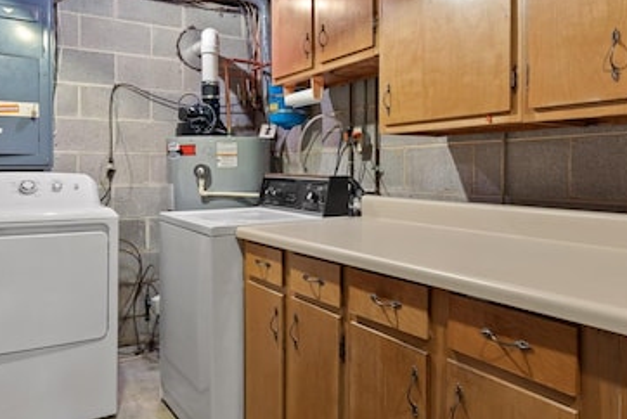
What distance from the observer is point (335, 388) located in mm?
1617

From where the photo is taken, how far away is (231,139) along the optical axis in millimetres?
3023

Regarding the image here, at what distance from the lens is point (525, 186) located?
182 cm

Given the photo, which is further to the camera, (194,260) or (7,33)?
(7,33)

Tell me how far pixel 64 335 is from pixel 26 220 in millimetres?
547

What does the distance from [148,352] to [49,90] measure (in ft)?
5.47

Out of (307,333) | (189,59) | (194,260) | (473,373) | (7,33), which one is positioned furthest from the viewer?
(189,59)

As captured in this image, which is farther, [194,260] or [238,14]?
[238,14]

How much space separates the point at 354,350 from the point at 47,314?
1588mm

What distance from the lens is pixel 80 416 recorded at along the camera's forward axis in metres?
2.54

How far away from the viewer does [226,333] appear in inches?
83.8

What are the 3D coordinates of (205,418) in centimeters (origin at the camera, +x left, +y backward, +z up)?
(43, -220, -83)

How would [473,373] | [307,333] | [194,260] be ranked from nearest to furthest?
1. [473,373]
2. [307,333]
3. [194,260]

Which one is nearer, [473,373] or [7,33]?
[473,373]

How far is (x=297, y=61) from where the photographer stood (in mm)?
2550

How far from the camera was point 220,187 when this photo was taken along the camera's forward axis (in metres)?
3.03

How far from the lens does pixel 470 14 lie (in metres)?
1.58

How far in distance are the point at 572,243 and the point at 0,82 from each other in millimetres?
2836

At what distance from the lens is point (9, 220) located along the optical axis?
7.68 feet

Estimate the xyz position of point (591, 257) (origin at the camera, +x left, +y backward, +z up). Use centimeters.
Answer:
(-73, -132, -12)

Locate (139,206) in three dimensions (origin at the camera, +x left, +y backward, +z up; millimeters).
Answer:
(1073, -3329, 28)

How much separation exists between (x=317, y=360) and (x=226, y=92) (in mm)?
2173

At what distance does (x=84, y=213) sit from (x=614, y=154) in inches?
87.6
